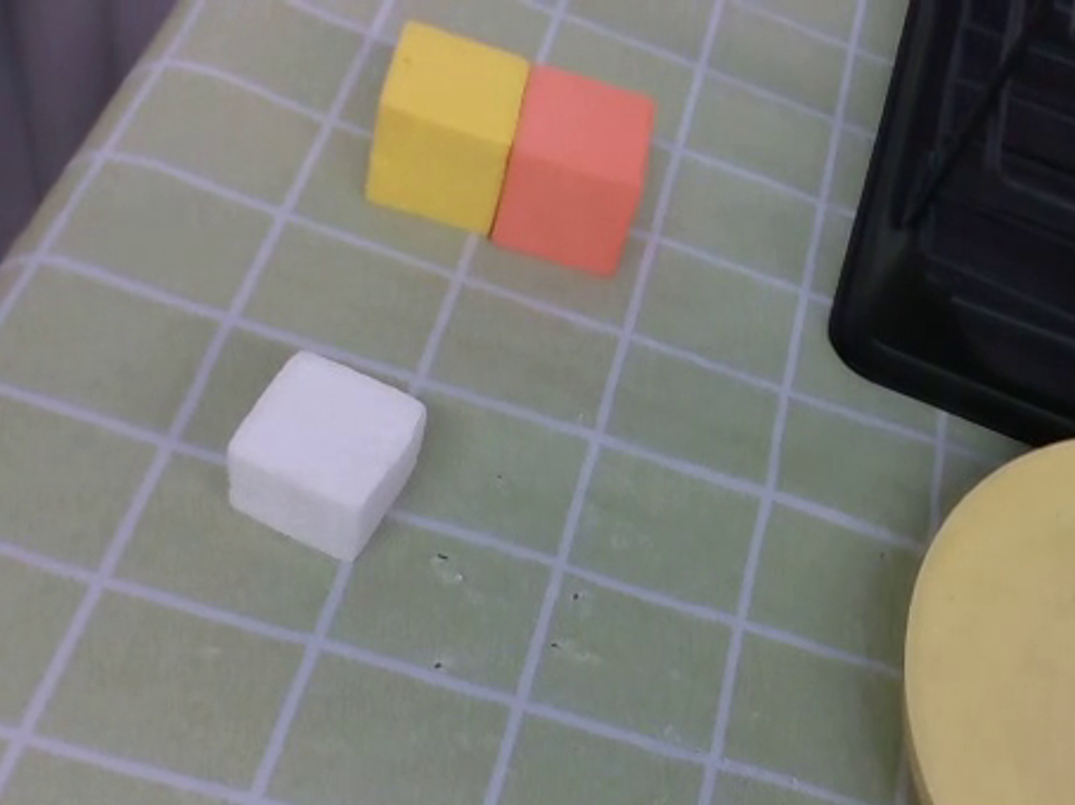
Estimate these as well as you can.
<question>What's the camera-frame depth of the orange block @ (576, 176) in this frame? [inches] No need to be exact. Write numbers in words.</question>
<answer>Fifteen inches</answer>
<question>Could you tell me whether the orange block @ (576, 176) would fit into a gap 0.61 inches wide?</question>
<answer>No</answer>
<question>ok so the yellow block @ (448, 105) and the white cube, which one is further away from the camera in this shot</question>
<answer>The yellow block</answer>
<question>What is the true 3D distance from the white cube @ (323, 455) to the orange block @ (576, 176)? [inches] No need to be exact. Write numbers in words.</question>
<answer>Five inches</answer>
